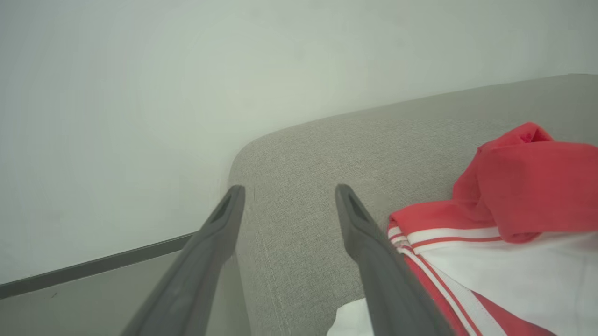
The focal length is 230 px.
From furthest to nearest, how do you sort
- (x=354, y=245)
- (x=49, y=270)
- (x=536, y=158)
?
(x=49, y=270) > (x=536, y=158) > (x=354, y=245)

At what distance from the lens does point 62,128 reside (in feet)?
1.192

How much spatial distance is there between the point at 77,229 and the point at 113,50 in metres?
0.424

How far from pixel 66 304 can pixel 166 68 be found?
58.4 centimetres

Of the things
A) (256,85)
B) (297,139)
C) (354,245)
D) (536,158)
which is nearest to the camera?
(354,245)

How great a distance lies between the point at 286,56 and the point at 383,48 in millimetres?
185

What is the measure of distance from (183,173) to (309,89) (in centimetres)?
31.7

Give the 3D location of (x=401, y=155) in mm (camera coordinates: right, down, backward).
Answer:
(117, -35, -259)

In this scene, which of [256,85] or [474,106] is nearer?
[474,106]

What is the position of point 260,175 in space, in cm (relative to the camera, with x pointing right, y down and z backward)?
(-5.1, -1.4, -29.6)

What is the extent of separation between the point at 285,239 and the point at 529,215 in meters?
0.185

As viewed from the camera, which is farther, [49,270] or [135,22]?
[49,270]

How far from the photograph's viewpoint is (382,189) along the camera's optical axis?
227mm

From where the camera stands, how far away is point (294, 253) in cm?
20.9

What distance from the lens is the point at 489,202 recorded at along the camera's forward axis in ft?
0.537

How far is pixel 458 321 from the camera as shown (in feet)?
0.472

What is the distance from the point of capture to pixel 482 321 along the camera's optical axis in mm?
140

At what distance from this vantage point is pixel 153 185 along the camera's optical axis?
0.485 metres

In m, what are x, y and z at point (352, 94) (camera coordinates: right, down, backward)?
(0.111, -0.190, -0.470)

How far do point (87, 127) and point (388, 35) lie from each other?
556 millimetres

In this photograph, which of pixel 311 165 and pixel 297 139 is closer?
pixel 311 165

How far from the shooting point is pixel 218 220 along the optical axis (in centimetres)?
8.5

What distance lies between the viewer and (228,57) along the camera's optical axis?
36.6cm
